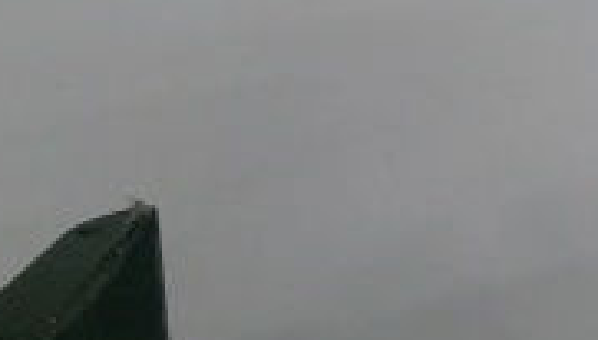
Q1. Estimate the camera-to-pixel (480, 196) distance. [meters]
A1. 0.14 meters

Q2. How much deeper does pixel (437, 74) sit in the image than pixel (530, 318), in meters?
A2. 0.03 meters

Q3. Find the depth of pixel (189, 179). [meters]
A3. 0.14 meters

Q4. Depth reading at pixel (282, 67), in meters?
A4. 0.16 meters

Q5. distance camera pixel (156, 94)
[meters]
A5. 0.16 meters

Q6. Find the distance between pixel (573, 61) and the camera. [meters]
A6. 0.17 meters

